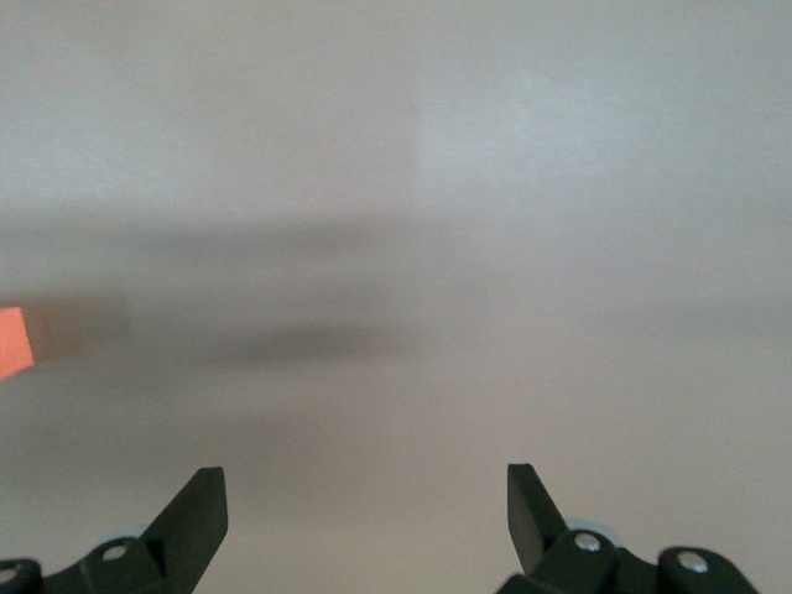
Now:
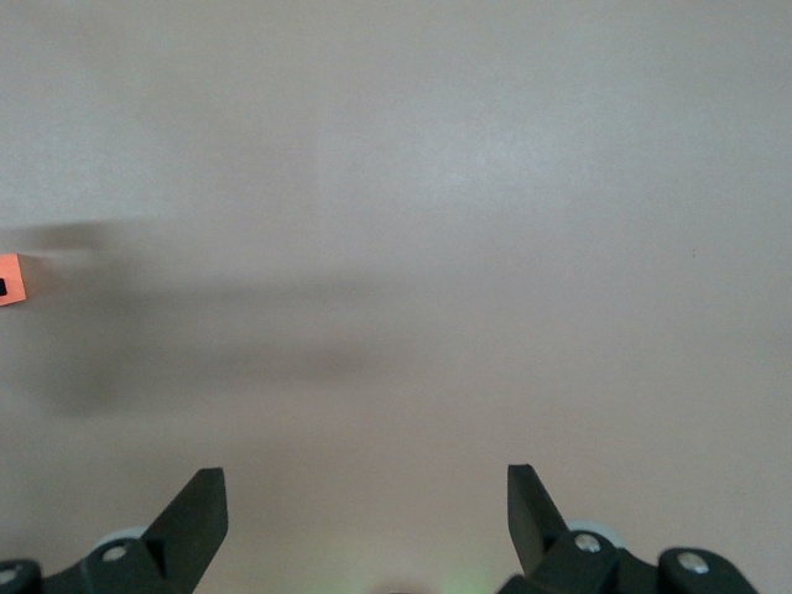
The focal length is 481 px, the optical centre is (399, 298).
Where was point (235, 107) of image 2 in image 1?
[302, 110]
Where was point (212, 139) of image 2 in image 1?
[270, 156]
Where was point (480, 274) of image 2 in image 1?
[645, 338]
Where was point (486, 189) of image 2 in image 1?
[663, 222]
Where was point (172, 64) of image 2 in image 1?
[212, 52]
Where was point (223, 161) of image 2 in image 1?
[286, 187]
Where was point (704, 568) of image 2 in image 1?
on the gripper
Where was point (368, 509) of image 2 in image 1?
out of view
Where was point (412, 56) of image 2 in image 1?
[563, 27]
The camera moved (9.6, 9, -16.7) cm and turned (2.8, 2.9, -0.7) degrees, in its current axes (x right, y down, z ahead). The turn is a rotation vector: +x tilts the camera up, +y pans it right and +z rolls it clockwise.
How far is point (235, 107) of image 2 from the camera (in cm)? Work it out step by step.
Match in image 1: (302, 110)
Lens distortion: small
Without the rotation = (302, 110) rotated by (-2.8, -2.9, 0.7) degrees = (281, 133)
Parallax in x = 281 - 235 = 46 px
Pixels from centre = 281 - 399 = -118 px
Depth = (focal length * move right - pixels from centre * move ahead) / parallax = (481 * 9.6 - (-118) * (-16.7)) / 46 = (4617.6 - 1970.6) / 46 = 2647 / 46 = 57.5 cm
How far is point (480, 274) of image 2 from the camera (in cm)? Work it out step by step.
Match in image 1: (645, 338)
Lens distortion: small
Without the rotation = (645, 338) rotated by (-2.8, -2.9, 0.7) degrees = (616, 363)
Parallax in x = 616 - 480 = 136 px
Pixels from centre = 616 - 399 = 217 px
Depth = (focal length * move right - pixels from centre * move ahead) / parallax = (481 * 9.6 - 217 * (-16.7)) / 136 = (4617.6 - (-3623.9)) / 136 = 8241.5 / 136 = 60.6 cm
